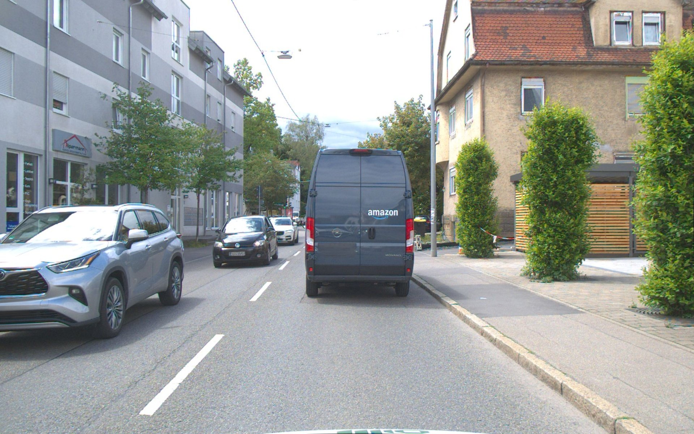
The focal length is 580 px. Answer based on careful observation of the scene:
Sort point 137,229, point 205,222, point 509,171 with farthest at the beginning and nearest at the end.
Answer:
point 205,222, point 509,171, point 137,229

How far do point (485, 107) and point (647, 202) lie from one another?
19277 millimetres

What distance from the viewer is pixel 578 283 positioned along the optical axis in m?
11.8

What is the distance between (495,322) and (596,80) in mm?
22064

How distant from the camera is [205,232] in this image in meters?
37.2

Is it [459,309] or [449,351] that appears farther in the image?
[459,309]

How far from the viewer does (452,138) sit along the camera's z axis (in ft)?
108

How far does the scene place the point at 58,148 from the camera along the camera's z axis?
2059cm

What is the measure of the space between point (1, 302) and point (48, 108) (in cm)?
1524

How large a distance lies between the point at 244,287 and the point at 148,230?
4104 mm

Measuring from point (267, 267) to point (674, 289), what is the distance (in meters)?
12.1

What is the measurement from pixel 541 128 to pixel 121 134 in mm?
19576

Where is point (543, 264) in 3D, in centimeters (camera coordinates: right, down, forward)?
(411, 105, 1261)

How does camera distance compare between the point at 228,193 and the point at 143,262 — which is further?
the point at 228,193

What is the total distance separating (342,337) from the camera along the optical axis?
7.46m

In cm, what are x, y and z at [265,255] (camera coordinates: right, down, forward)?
(-274, 125, 1819)

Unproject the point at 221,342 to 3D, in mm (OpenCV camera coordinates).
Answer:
(-1612, 1504, 7140)

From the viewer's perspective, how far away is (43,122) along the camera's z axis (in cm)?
1990

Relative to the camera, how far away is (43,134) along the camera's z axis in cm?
1979

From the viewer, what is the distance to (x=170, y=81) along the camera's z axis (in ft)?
103

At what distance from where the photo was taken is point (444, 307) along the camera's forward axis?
10333 mm

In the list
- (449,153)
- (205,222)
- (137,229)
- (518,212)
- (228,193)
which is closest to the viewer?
(137,229)

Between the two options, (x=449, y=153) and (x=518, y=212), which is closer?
(x=518, y=212)
